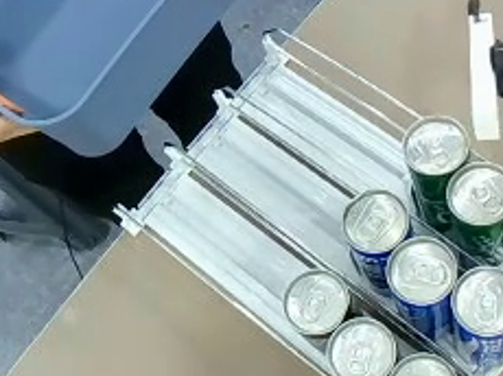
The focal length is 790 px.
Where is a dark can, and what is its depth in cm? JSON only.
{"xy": [423, 274], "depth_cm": 56.1}
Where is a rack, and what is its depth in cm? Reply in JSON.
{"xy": [248, 208], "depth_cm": 75.8}
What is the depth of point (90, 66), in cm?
60.9
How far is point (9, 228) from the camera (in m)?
1.810
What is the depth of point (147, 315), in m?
0.757
